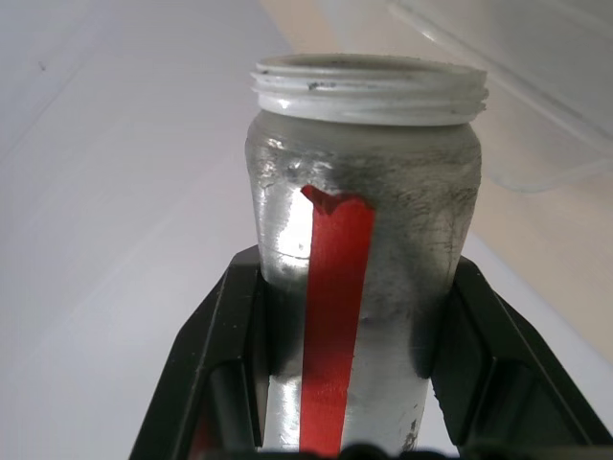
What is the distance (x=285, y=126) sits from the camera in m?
0.06

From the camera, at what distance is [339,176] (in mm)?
58

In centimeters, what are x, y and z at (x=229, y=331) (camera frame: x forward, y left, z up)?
(6.4, 1.3, -1.7)

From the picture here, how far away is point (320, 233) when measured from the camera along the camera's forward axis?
62 mm

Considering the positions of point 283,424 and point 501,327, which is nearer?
point 501,327

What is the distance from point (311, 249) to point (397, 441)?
0.06m

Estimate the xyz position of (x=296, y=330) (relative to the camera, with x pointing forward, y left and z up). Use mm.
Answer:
(75, 2, -20)

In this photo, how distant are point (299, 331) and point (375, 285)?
19mm

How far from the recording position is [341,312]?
68 millimetres

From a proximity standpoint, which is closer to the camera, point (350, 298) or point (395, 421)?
point (350, 298)

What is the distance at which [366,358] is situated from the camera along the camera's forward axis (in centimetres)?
7.3

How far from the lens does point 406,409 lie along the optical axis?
0.09m

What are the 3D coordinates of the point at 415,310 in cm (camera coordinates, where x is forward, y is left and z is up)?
(7.0, -2.0, -1.5)

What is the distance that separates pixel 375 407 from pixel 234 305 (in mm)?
39

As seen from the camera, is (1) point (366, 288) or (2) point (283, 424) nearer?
(1) point (366, 288)

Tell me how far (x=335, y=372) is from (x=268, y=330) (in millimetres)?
17

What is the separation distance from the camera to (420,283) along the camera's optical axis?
0.07 metres

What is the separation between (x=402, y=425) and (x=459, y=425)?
2.0cm

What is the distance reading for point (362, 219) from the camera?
60 millimetres

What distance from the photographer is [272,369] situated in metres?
0.09
